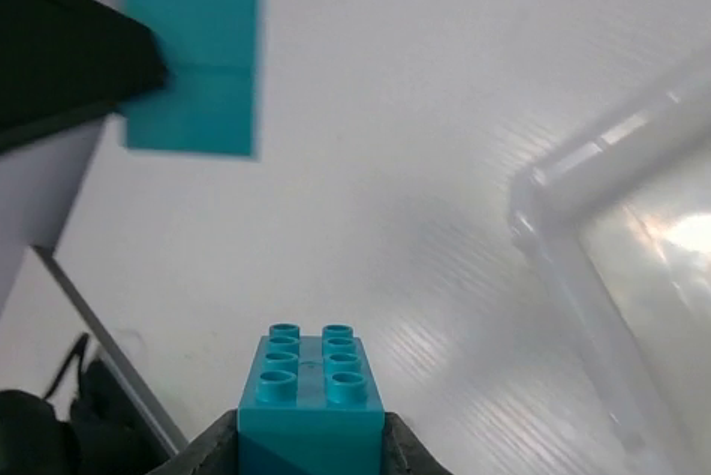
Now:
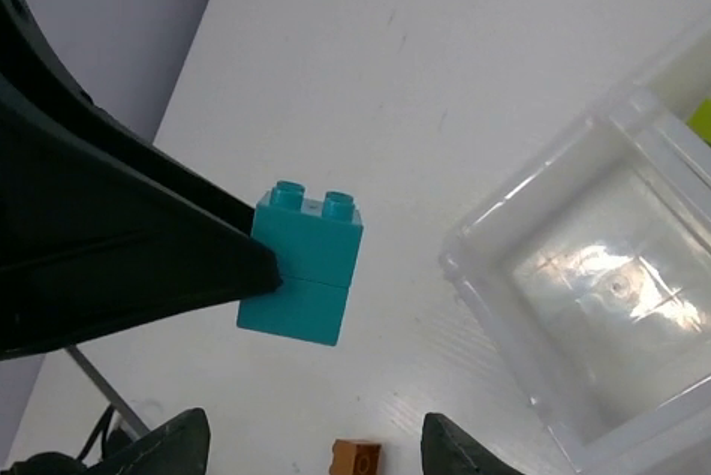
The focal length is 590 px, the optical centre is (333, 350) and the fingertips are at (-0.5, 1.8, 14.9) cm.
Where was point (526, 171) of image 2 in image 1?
[635, 104]
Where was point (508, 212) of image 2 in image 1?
[603, 159]
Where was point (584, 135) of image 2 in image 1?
out of view
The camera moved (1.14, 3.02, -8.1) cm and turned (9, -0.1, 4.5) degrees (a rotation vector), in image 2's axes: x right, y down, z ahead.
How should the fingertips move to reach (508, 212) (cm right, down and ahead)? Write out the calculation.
In image 1: (603, 159)
Lens distortion: small
Corrected for the turn = (603, 159) rotated by (-9, 0.1, -4.5) degrees = (582, 238)
Parallax in x = 582 - 508 = 74 px
Pixels from centre = 582 - 333 = 249 px
Depth = (focal length * move right - pixels from centre * move ahead) / parallax = (590 * 1.14 - 249 * (-8.1)) / 74 = (672.6 - (-2016.9)) / 74 = 2689.5 / 74 = 36.3 cm
Right of the camera = (x - centre x) * depth / focal length = (508 - 333) * 36.3 / 590 = 10.8 cm
Down from the camera = (y - centre y) * depth / focal length = (212 - 350) * 36.3 / 590 = -8.5 cm
Offset = (right, down, depth) - fingertips = (10.8, -8.5, 36.3) - (-0.5, 1.8, 14.9) = (11.3, -10.3, 21.4) cm
Between the fingers? no
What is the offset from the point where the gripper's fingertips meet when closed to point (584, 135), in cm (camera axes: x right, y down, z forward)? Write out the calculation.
In image 1: out of view, so can't triangulate
Estimated depth ~ 32.8 cm
Right of the camera ~ 14.1 cm
Down from the camera ~ -12.1 cm
Offset = (right, down, depth) - fingertips = (14.1, -12.1, 32.8) - (-0.5, 1.8, 14.9) = (14.6, -13.9, 17.9) cm
Between the fingers? no
